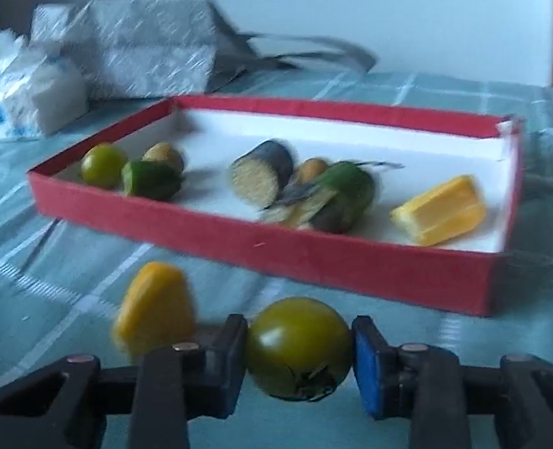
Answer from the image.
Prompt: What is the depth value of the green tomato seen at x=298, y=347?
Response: 0.121 m

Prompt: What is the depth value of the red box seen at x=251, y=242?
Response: 0.242 m

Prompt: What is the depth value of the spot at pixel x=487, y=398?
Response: 0.082 m

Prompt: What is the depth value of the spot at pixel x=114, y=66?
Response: 0.566 m

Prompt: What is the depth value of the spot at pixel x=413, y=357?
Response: 0.092 m

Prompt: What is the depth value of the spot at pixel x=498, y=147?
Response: 0.338 m

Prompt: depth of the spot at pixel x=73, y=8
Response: 0.566 m

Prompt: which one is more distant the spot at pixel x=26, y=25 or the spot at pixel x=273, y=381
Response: the spot at pixel x=26, y=25

